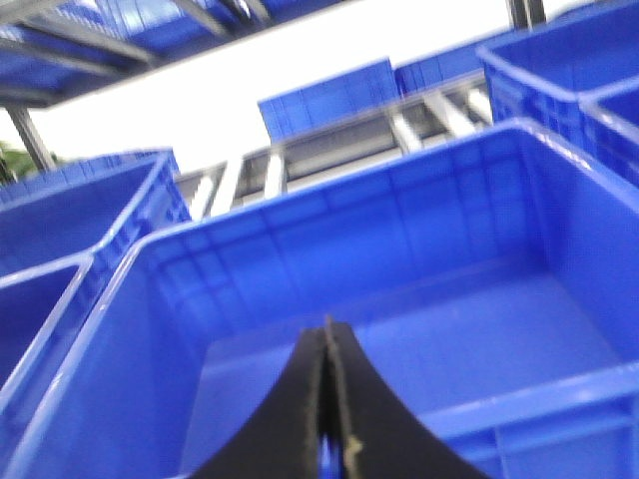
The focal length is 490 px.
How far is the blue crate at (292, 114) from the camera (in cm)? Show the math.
Physical span ≈ 41.7 cm
Opposite edges: (264, 123), (394, 79)
Span in pixels = √((394 - 264)² + (123 - 79)²) = 137 px
Distance from the camera = focal length × physical span / span in pixels = 490 × 41.7 / 137 = 149.1 cm
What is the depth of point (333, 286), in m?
0.568
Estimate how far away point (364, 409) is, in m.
0.078
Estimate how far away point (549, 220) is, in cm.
47.7
